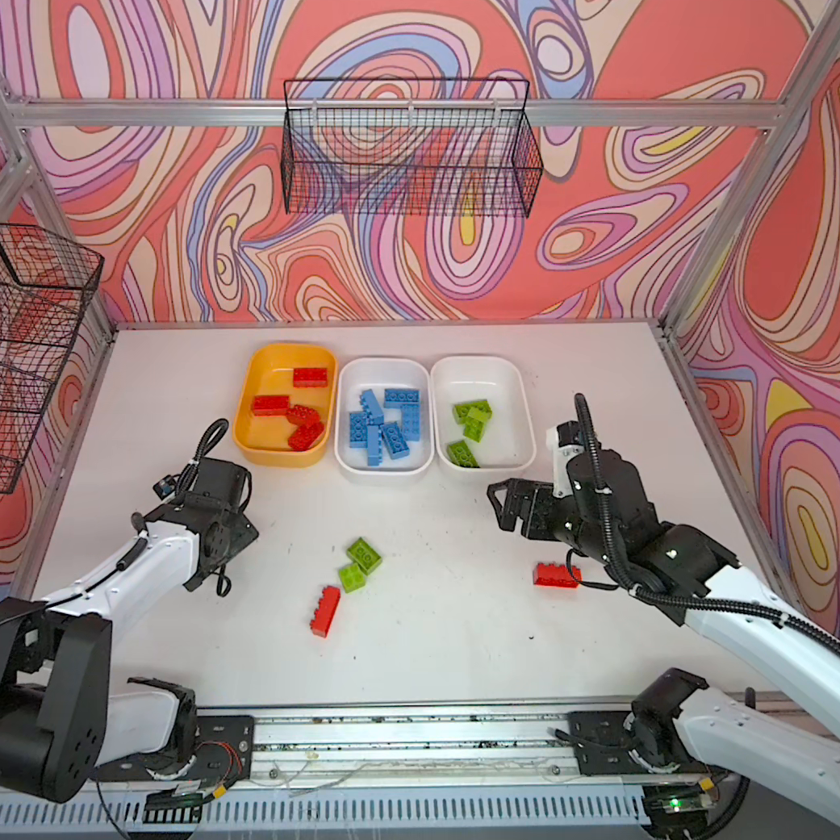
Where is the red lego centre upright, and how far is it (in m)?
(300, 378), 1.119 m
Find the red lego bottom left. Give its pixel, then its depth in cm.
(326, 607), 84.2 cm
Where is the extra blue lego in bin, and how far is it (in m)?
(412, 415), 1.078 m
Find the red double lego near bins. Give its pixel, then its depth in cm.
(263, 406), 108.2 cm
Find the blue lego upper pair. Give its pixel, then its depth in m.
(372, 407), 1.078 m
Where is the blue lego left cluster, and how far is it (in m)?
(357, 424), 1.050 m
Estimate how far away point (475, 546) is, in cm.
93.1
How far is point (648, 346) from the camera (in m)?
1.232
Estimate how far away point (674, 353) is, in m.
1.267
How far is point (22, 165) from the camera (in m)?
0.952
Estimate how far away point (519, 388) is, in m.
1.061
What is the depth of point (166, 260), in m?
1.165
